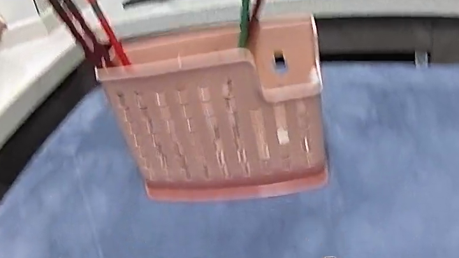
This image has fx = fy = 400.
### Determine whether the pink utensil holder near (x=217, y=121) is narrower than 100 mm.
No.

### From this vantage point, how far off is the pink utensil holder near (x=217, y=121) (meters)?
Relative to the camera, the pink utensil holder near (x=217, y=121) sits at a depth of 0.330 m.

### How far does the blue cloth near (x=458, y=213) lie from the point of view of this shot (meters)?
From where the picture was taken, the blue cloth near (x=458, y=213) is about 0.316 m away.

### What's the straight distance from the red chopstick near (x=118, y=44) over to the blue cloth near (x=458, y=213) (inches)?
Taking depth into account, the red chopstick near (x=118, y=44) and the blue cloth near (x=458, y=213) are 13.8 in apart.

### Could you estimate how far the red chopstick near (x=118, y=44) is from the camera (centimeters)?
The camera sees the red chopstick near (x=118, y=44) at a depth of 35.0 cm.

